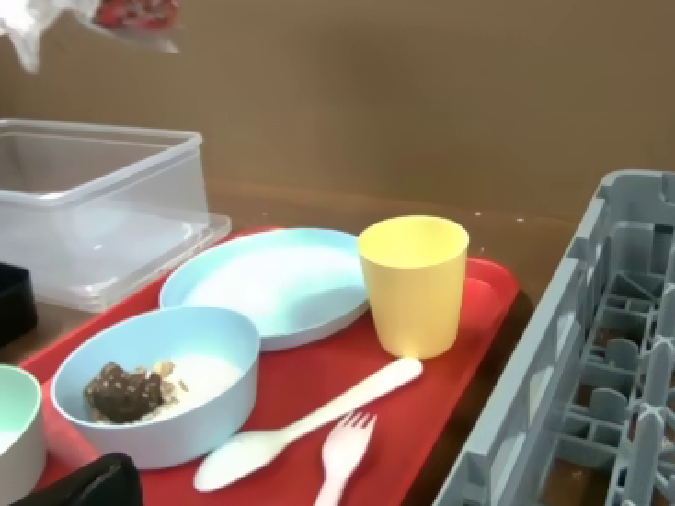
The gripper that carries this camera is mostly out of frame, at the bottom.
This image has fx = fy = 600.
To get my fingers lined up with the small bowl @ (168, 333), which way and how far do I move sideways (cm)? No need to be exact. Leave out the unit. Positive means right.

-18

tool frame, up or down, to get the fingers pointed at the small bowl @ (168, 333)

down

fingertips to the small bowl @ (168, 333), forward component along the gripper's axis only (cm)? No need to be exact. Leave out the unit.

27

